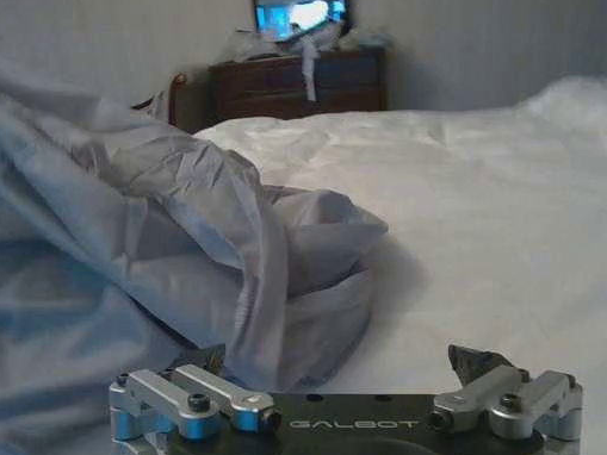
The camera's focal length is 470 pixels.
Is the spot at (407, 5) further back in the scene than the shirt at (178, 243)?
Yes
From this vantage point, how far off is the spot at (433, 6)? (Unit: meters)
Relative to the camera, the spot at (433, 6) sits at a depth of 3.268 meters.
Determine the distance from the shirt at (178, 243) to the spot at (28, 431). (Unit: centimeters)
Going straight from the shirt at (178, 243) to the spot at (28, 431) covers 13.3 centimeters.
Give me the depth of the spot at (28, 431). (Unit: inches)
Along the camera's viewing axis, the spot at (28, 431) is 9.7 inches out.
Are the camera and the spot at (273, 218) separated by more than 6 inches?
Yes
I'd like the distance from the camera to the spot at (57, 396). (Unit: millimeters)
In camera coordinates, the spot at (57, 396) has a depth of 259 millimeters.
